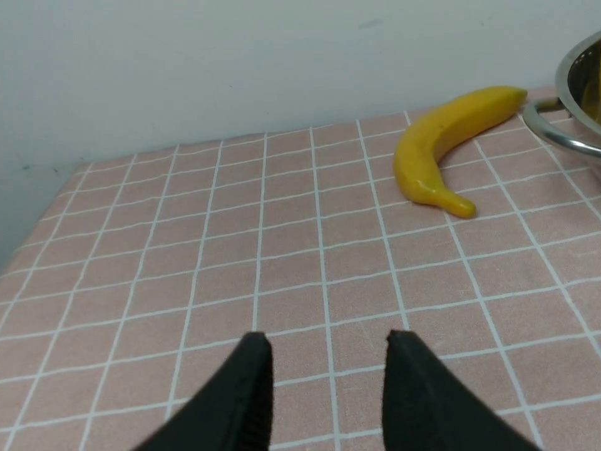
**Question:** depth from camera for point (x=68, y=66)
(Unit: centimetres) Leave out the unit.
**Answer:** 55.3

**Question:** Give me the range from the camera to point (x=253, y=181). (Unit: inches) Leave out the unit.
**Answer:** 18.8

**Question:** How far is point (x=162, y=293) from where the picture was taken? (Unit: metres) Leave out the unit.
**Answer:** 0.387

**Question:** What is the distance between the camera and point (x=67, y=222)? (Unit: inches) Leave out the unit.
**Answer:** 19.1

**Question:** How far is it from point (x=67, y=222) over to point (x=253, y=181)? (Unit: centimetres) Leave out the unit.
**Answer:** 16.1

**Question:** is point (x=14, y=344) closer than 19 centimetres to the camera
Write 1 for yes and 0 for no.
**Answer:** 0

